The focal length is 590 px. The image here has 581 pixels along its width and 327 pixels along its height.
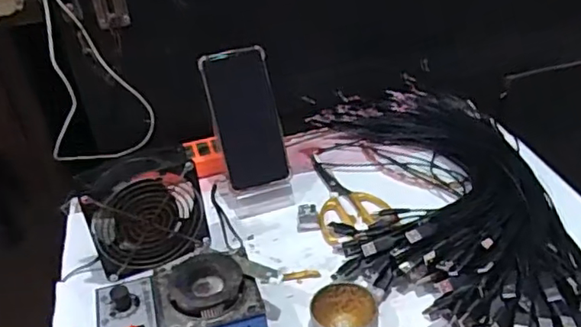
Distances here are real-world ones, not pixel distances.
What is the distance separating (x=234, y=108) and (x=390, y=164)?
21.7cm

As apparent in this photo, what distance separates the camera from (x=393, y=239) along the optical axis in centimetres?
59.4

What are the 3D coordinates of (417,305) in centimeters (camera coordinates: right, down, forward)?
(12.5, 14.0, 57.2)

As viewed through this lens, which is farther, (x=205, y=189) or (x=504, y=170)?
(x=205, y=189)

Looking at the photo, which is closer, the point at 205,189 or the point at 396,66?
the point at 205,189

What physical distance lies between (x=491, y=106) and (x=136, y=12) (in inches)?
20.17

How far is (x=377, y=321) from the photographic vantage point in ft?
1.793

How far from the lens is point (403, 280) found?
595 mm

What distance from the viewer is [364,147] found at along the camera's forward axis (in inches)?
31.57

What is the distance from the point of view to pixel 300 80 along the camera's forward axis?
2.680ft

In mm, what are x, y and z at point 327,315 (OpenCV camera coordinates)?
(36, 147, 564)

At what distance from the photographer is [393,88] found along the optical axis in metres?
0.832

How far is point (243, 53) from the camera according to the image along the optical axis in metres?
0.689

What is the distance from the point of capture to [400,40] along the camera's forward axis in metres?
0.824

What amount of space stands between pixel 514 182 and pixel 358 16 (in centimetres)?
31.8

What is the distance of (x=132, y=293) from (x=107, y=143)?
26.5 cm

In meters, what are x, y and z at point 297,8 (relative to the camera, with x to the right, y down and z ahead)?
(0.009, -0.207, 0.798)

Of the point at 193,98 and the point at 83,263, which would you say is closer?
the point at 83,263

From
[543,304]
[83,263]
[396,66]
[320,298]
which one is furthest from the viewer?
[396,66]

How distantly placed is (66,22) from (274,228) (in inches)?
12.94

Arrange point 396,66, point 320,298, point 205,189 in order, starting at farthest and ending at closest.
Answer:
point 396,66
point 205,189
point 320,298

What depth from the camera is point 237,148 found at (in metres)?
0.701

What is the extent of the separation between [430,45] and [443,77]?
49mm
